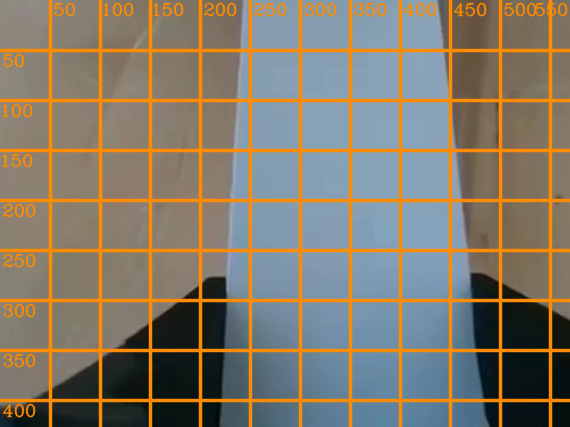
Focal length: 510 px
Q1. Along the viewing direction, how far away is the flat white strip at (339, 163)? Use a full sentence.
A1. The distance from the camera to the flat white strip at (339, 163) comes out to 4.3 inches.

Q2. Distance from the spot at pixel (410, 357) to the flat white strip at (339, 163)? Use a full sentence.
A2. In the real scene, the flat white strip at (339, 163) and the spot at pixel (410, 357) are separated by 1.7 inches, point to point.

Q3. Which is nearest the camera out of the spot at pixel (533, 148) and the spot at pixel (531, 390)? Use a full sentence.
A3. The nearer to the camera, of the spot at pixel (533, 148) and the spot at pixel (531, 390), is the spot at pixel (531, 390).

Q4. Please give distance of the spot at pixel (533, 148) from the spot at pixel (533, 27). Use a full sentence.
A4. The distance of the spot at pixel (533, 148) from the spot at pixel (533, 27) is about 2.1 inches.

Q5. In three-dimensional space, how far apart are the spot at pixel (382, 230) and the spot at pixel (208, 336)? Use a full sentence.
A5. The distance of the spot at pixel (382, 230) from the spot at pixel (208, 336) is about 1.6 inches.

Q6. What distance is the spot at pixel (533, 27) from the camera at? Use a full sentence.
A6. Measured from the camera, the spot at pixel (533, 27) is 7.5 inches away.

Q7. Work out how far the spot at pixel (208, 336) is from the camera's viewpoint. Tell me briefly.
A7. The spot at pixel (208, 336) sits 3.2 inches from the camera.

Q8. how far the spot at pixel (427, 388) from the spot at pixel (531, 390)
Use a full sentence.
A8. Going straight from the spot at pixel (427, 388) to the spot at pixel (531, 390) covers 0.9 inches.

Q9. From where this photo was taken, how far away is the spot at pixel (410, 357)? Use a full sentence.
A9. From the viewpoint of this photo, the spot at pixel (410, 357) is 3.7 inches away.

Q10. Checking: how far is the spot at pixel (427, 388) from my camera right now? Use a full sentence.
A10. The estimated depth of the spot at pixel (427, 388) from the camera is 3.6 inches.

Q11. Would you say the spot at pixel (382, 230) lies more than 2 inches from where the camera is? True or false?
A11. True.

